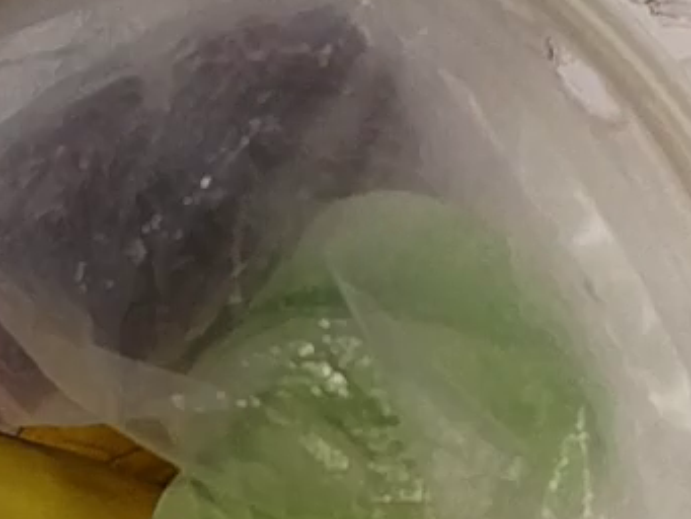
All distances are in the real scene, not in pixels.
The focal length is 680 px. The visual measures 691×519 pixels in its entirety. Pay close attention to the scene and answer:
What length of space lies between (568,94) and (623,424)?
117mm

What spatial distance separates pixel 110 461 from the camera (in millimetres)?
150

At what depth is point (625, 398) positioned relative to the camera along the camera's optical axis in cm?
16.7

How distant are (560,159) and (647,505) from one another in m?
0.110

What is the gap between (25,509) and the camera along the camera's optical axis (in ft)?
0.407

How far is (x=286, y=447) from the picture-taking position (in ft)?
0.259

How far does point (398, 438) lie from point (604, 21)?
8.93 inches

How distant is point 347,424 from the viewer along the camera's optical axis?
0.081 metres

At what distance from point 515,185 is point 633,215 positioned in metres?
0.038

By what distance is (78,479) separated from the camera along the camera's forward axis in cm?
13.8

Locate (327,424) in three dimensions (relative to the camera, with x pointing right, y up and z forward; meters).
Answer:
(-0.002, -0.020, 0.080)

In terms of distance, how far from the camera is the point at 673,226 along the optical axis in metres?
0.190

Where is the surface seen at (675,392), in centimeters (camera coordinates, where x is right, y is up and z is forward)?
(8.8, -3.4, 16.5)

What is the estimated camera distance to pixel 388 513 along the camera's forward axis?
0.254 ft

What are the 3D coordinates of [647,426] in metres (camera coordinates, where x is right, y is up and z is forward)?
(0.078, -0.042, 0.162)

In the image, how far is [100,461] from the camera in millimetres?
149
